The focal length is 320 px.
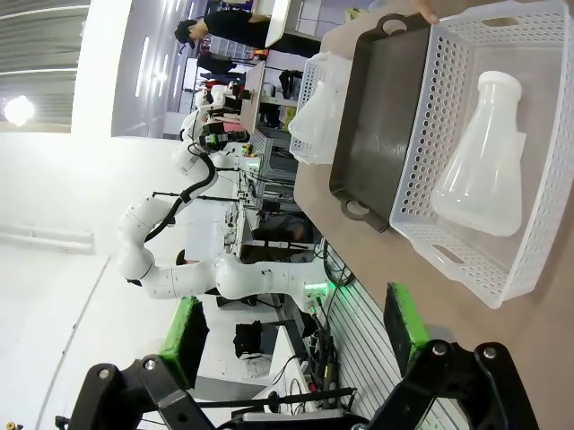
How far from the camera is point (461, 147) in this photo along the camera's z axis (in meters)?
0.312

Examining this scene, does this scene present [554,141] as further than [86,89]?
No

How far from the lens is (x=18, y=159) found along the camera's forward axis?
2849mm

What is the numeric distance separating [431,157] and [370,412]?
0.734 m

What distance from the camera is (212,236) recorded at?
2.780m

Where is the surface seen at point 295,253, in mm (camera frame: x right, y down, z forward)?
(72, 296, 3170)

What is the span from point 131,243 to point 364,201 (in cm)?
74.8

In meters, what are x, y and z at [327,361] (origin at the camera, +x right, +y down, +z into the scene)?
(0.132, 0.461, 1.009)

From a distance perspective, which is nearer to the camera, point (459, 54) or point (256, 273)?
point (459, 54)

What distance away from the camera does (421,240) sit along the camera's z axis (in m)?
0.375

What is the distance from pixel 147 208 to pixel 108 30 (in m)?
3.048

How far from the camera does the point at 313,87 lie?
90.9cm

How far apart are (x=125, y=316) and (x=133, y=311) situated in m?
0.114

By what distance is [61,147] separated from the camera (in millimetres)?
3000

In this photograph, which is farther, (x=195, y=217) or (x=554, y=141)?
(x=195, y=217)

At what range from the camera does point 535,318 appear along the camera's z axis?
0.261 metres

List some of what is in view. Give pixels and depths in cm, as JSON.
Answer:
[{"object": "dark brown tray", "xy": [380, 116], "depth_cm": 60.6}]

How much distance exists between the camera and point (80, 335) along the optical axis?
2.332m
